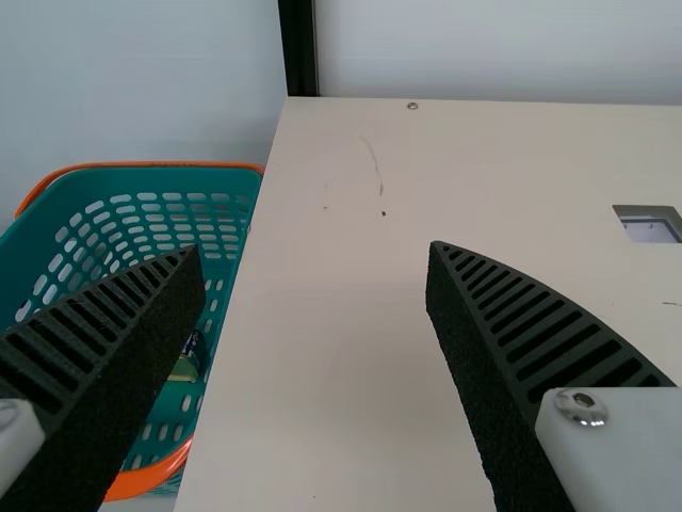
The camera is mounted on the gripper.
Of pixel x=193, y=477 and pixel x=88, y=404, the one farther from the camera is pixel x=193, y=477.
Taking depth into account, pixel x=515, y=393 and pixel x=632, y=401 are 18 mm apart.
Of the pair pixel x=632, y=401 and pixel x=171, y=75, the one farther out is pixel x=171, y=75.
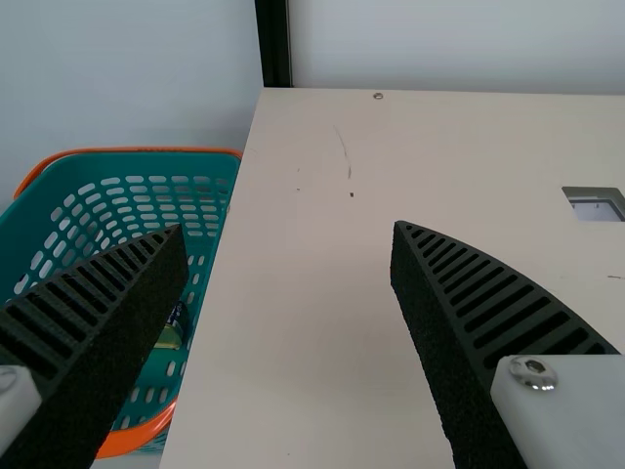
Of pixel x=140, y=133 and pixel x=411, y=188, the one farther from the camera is pixel x=140, y=133.
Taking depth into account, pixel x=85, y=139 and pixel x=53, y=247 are 305 mm apart.
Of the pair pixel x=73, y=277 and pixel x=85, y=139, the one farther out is pixel x=85, y=139.
